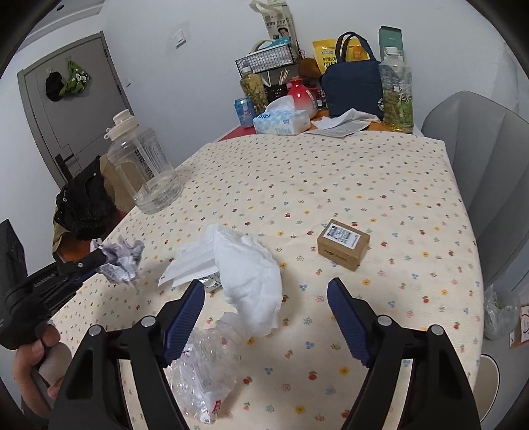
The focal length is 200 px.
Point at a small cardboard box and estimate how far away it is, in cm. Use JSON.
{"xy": [342, 244], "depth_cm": 18.0}
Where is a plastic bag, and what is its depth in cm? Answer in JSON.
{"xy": [204, 375], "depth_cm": 11.0}
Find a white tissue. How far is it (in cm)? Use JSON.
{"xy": [250, 277], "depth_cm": 14.5}
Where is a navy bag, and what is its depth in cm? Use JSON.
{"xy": [349, 84], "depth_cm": 42.6}
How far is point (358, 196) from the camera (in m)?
0.262
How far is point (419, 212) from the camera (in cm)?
20.9
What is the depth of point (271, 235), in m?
0.253
